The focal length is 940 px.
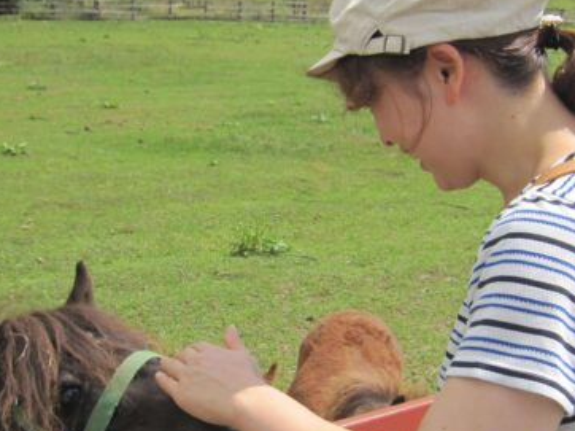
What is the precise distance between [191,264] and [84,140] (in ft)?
25.4

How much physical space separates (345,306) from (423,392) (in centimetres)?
316

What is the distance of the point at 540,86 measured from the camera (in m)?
1.56

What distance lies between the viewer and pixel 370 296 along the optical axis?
8.94 m

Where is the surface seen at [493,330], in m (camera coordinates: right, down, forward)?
(0.28, 0.16, 1.30)

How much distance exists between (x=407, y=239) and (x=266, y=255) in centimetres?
185

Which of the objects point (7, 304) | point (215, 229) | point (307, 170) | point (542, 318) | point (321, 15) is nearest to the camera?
point (542, 318)

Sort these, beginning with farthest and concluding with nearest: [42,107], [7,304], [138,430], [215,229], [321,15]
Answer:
[321,15] → [42,107] → [215,229] → [7,304] → [138,430]

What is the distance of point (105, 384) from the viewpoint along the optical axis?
7.94 feet

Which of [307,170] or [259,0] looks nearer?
[307,170]

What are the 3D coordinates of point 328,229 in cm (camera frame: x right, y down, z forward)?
(49, 18, 1149)

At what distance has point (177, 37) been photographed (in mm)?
38326

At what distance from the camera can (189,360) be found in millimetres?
1585

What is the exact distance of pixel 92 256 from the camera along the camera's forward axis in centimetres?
988

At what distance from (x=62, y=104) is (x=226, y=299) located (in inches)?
533

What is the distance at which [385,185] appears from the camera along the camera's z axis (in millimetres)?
14184

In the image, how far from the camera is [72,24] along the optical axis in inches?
1627

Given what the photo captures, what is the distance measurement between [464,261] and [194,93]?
1475cm

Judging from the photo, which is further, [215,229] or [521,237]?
[215,229]

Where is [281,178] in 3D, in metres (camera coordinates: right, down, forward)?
(-0.09, -0.56, 14.38)

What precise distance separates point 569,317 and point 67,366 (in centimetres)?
154

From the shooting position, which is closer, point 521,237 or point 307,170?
point 521,237

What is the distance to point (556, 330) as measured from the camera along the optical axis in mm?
1292
